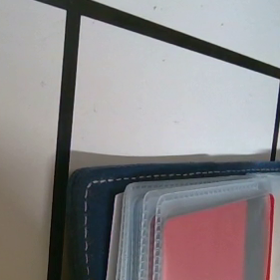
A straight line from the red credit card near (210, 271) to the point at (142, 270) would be 2.8 centimeters long.
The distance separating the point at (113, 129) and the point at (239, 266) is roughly 6.2 centimeters.
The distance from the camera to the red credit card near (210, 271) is 11.3 centimeters.
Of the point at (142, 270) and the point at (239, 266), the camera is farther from the point at (239, 266).
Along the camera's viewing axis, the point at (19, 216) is 8.0 centimeters out.
